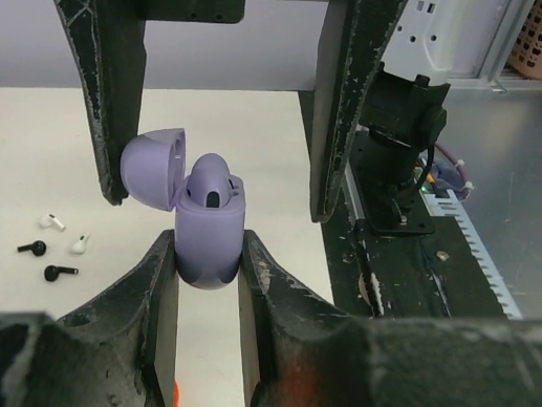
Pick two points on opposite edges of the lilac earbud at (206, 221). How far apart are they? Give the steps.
Physical span ≈ 4.8 cm
Edge pixels: (152, 132), (237, 271)
Span in pixels = √((237 - 152)² + (271 - 132)²) = 163 px
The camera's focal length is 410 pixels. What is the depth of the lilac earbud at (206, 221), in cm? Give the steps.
Depth = focal length × physical span / span in pixels = 410 × 4.8 / 163 = 12.1 cm
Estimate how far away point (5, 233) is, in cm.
46.4
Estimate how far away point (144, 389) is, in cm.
6.8
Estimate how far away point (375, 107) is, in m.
0.432
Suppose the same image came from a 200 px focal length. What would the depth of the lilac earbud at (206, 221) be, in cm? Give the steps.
Depth = focal length × physical span / span in pixels = 200 × 4.8 / 163 = 5.9 cm
